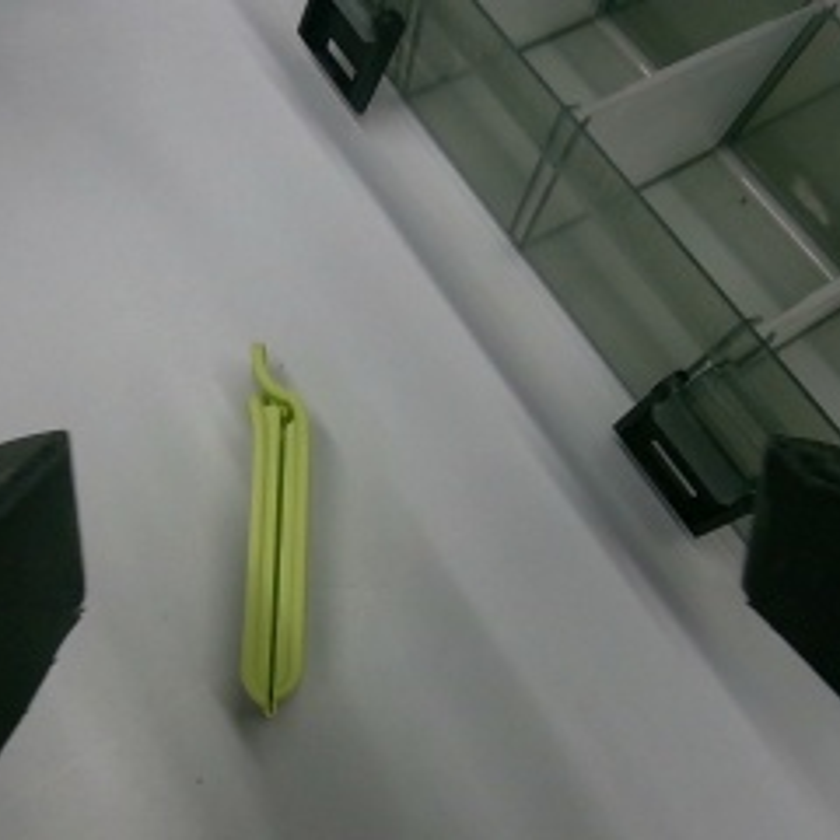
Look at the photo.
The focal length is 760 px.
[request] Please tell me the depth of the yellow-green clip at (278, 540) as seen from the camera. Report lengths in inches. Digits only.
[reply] 5.3
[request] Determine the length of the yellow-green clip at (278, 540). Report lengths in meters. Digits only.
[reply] 0.058
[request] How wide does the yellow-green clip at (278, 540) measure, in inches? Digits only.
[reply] 0.4
